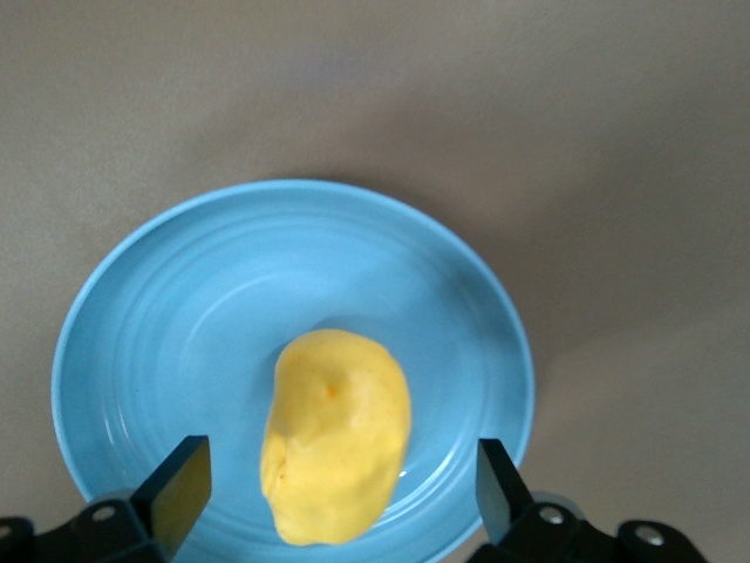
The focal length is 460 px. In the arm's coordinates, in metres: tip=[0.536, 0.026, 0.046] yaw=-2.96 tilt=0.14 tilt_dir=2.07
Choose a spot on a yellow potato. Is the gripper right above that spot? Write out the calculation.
Yellow potato: pixel (340, 419)
Spot straight below the gripper: (348, 448)
Error right in the picture ≈ -0.002 m
Error up in the picture ≈ 0.009 m
Picture right, in the arm's axes = (cos(yaw), sin(yaw)) = (cos(-2.96), sin(-2.96)) = (-0.984, -0.181)
Picture up, in the arm's axes = (-sin(yaw), cos(yaw)) = (0.181, -0.984)
Move = error right × picture right + error up × picture up = -0.002 × (-0.984, -0.181) + 0.009 × (0.181, -0.984) = (0.004, -0.008) m
Target = tip + move = (0.536, 0.026) + (0.004, -0.008) = (0.540, 0.018) m
Distance to move = √(0.004² + (-0.008)²) = 0.009 m
Lined up (within 0.02 m)? 0.009 < 0.02, so yes
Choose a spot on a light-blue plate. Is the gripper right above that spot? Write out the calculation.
Light-blue plate: pixel (178, 327)
Spot straight below the gripper: (348, 448)
Error right in the picture ≈ -0.072 m
Error up in the picture ≈ 0.032 m
Picture right, in the arm's axes = (cos(yaw), sin(yaw)) = (cos(-2.96), sin(-2.96)) = (-0.984, -0.181)
Picture up, in the arm's axes = (-sin(yaw), cos(yaw)) = (0.181, -0.984)
Move = error right × picture right + error up × picture up = -0.072 × (-0.984, -0.181) + 0.032 × (0.181, -0.984) = (0.077, -0.018) m
Target = tip + move = (0.536, 0.026) + (0.077, -0.018) = (0.613, 0.008) m
Distance to move = √(0.077² + (-0.018)²) = 0.079 m
Lined up (within 0.02 m)? 0.079 ≥ 0.02, so no
